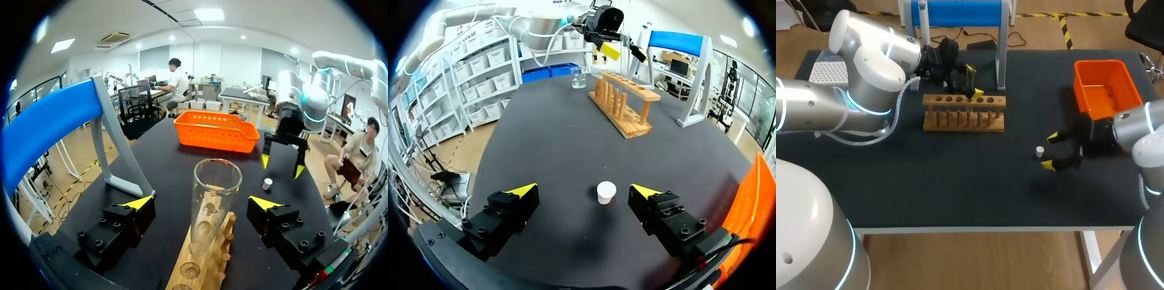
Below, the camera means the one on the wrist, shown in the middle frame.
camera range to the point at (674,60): 146.4 cm
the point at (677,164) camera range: 17.8 cm
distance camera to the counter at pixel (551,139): 24.6 cm
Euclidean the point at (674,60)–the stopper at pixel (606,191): 247.6 cm
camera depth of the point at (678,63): 141.0 cm
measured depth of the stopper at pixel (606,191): 12.9 cm
